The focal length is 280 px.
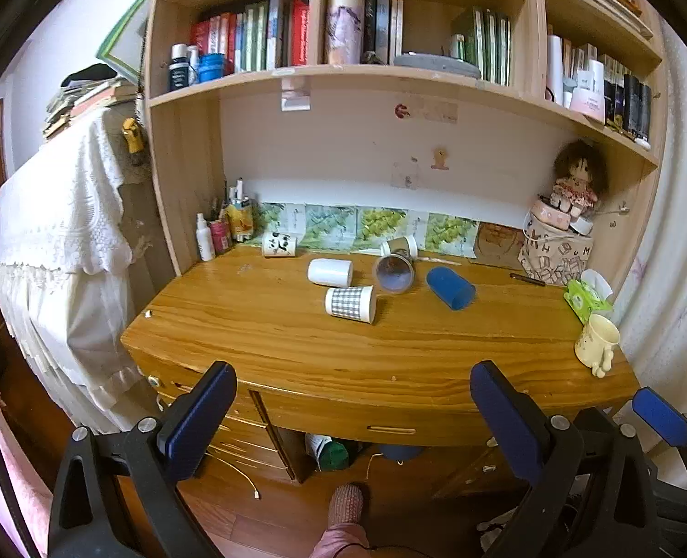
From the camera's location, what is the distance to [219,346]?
1.516 ft

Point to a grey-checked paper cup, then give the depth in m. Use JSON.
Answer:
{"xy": [350, 303], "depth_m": 0.498}

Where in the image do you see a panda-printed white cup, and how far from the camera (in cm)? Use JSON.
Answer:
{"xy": [279, 244], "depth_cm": 69.6}

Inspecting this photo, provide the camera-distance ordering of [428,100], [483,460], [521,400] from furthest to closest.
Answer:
[428,100], [483,460], [521,400]

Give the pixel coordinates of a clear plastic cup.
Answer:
(394,273)

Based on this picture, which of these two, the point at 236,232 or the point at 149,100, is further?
the point at 236,232

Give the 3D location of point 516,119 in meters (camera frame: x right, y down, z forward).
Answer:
(0.458, -0.431, 0.558)

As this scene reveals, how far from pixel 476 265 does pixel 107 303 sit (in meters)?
0.960

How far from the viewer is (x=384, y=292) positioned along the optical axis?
60.8 cm

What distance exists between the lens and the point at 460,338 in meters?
0.490

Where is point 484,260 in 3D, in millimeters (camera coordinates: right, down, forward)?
(411, -54, 746)

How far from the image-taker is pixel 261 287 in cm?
61.7

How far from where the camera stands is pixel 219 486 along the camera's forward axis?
30.27 inches

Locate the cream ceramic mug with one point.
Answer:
[597, 343]

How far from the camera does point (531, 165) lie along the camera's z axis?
61.6 centimetres

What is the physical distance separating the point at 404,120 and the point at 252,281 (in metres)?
0.554

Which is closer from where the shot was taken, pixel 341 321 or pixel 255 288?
pixel 341 321

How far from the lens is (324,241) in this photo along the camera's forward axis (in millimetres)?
816

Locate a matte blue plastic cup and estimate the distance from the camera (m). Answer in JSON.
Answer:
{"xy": [450, 288], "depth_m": 0.551}

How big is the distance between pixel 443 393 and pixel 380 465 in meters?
0.736

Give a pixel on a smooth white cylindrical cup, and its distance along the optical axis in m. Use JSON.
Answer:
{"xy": [331, 272], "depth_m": 0.593}

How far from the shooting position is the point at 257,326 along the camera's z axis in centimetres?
51.1

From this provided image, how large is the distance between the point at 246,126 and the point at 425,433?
868mm
